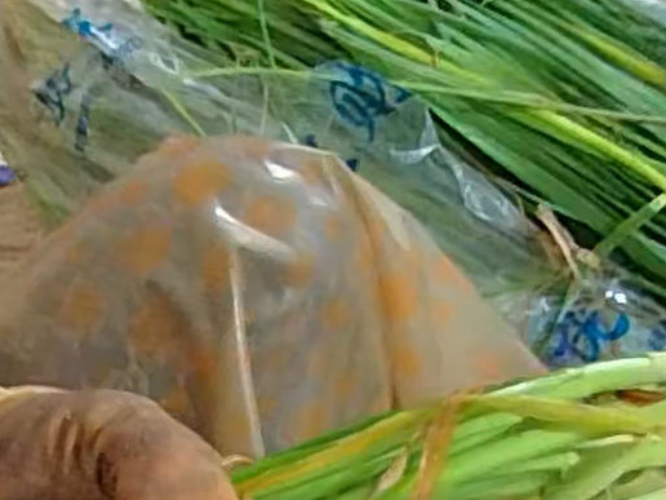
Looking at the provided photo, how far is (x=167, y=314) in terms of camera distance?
285 mm

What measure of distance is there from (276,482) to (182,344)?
0.087 m

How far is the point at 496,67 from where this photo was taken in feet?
1.628

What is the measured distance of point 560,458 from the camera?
0.200 metres

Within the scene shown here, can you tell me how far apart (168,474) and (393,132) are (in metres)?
0.297

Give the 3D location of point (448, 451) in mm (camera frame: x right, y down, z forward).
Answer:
(25, 44, 197)

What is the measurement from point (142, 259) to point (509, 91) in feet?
0.850

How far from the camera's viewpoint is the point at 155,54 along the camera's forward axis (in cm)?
49.6

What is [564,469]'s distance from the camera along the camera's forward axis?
200 millimetres

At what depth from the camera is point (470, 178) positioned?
0.455m

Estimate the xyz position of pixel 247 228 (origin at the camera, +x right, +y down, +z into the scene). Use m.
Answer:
(-0.026, -0.006, 0.289)

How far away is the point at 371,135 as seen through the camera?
1.555 feet

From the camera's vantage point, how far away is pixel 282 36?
51.2 cm

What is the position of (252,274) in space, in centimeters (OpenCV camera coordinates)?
(-2.4, 0.8, 28.7)

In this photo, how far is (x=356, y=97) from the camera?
465 millimetres

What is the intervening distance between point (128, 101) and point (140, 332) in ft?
0.809
